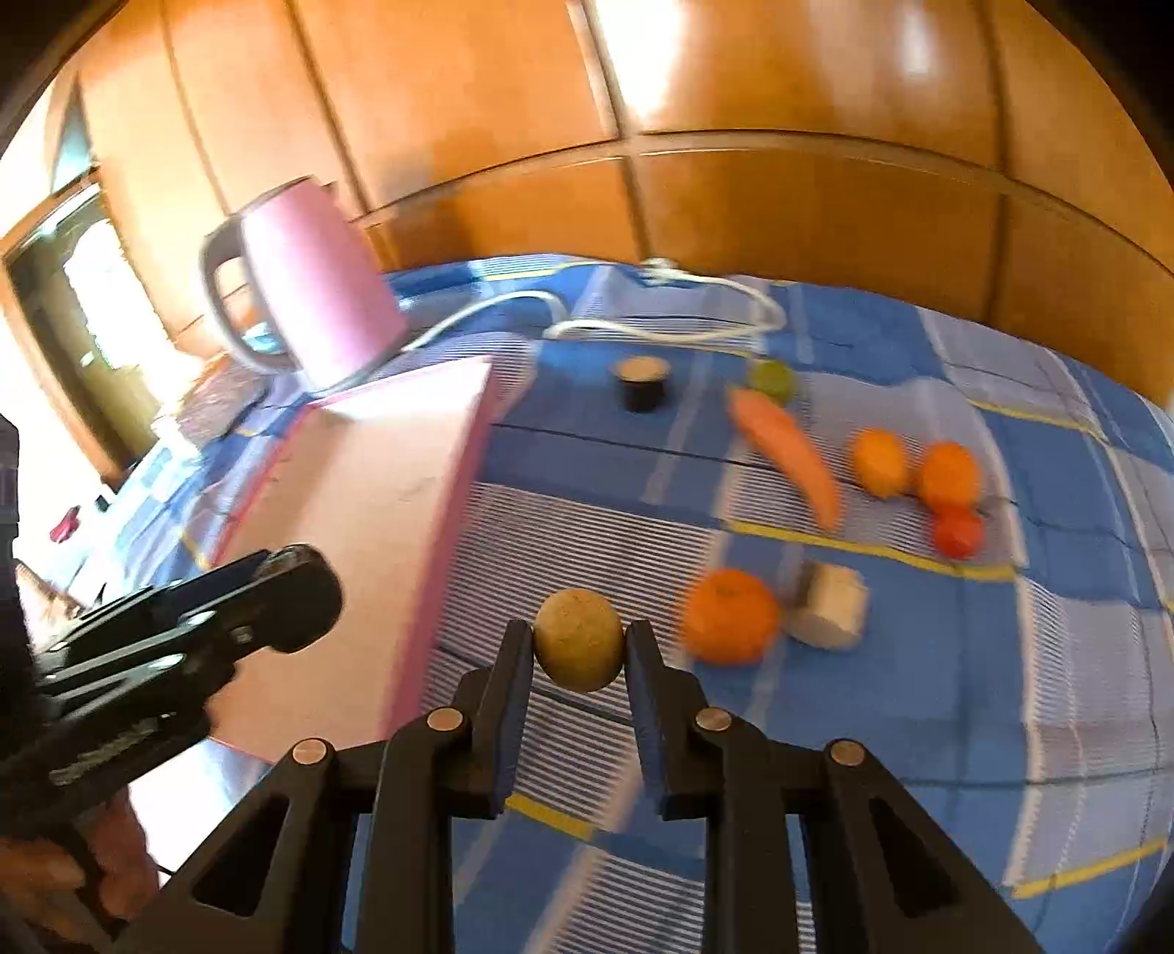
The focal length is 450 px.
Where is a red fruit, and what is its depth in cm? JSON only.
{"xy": [960, 531], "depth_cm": 16.0}
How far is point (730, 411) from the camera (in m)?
0.272
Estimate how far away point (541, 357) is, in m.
0.340
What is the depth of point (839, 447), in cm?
23.3
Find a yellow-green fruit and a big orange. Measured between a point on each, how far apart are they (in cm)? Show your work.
Yellow-green fruit: at (577, 624), depth ≈ 11.2 cm
Big orange: at (731, 614), depth ≈ 15.4 cm
Difference across the image ≈ 5.6 cm
Depth difference = 15.4 − 11.2 = 4.2 cm
Distance = √(difference across the image² + depth difference²) = √(5.6² + 4.2²) = 7.0 cm
